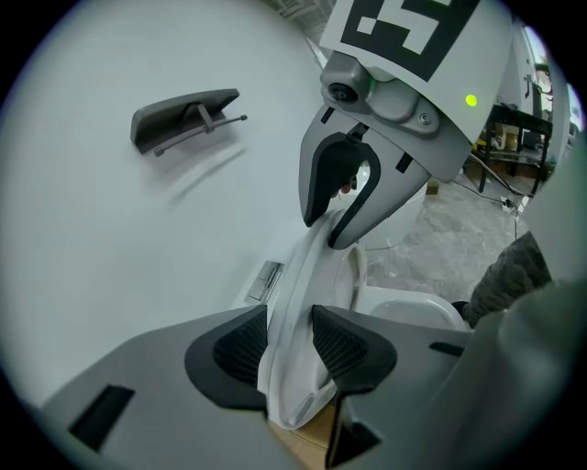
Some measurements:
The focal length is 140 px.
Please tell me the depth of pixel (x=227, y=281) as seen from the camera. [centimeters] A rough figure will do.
37 cm

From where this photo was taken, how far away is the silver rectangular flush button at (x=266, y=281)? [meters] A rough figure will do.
0.23 m

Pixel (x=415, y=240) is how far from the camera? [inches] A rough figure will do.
33 in

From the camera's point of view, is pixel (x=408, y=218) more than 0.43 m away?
yes

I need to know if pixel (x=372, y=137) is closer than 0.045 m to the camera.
no

